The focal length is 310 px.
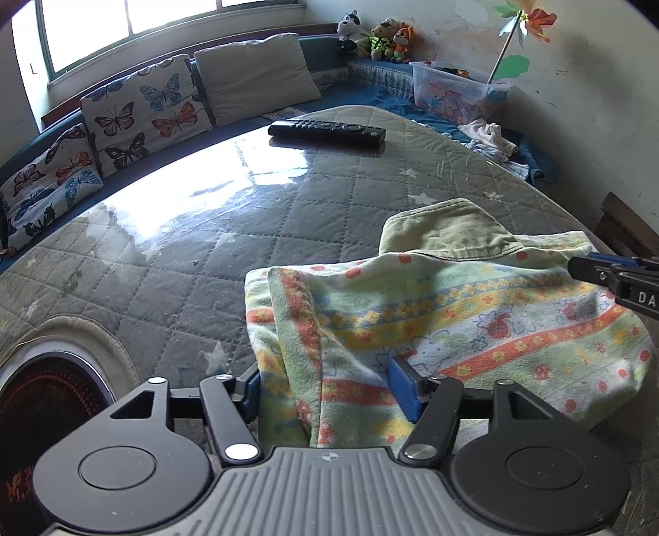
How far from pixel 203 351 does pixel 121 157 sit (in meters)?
1.490

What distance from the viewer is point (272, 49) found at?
1258 millimetres

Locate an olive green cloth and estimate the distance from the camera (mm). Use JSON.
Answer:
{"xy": [449, 231], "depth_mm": 232}

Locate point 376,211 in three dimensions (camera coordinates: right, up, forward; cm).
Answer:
(4.1, 7.2, 27.8)

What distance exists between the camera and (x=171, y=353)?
18.8cm

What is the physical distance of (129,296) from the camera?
0.726 ft

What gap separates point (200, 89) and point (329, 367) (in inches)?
66.74

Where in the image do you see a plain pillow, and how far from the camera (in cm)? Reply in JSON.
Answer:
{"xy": [251, 78], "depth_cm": 129.4}

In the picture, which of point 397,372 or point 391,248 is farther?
point 391,248

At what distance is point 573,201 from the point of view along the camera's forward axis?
1.049 m

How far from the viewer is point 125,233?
0.915 feet

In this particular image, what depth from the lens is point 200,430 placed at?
0.505 ft

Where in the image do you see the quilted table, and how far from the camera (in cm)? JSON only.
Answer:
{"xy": [206, 256], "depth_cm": 24.8}

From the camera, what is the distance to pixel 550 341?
6.18 inches

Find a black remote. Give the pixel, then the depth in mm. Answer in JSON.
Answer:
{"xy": [325, 132], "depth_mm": 371}

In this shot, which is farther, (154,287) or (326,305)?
(154,287)

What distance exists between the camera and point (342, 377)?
0.478 feet

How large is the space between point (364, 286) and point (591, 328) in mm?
184

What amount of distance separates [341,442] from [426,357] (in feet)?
0.229

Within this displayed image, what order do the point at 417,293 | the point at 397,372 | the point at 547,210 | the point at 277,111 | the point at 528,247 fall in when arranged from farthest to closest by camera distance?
the point at 277,111 → the point at 547,210 → the point at 528,247 → the point at 417,293 → the point at 397,372

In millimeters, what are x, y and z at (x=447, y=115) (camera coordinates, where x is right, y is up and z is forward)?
(529, 799, 1173)
